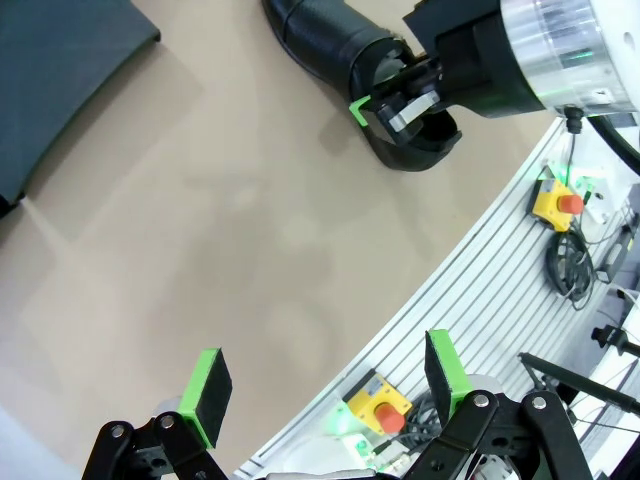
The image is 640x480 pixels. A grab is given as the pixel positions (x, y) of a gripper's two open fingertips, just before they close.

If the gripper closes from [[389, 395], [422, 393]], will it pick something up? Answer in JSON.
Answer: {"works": false, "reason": "misses"}

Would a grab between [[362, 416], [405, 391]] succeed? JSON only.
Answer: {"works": false, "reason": "misses"}

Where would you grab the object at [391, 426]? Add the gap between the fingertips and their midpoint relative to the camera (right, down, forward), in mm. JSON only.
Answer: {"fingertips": [[371, 425], [399, 404]], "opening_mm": 54, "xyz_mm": [99, 262, 513]}

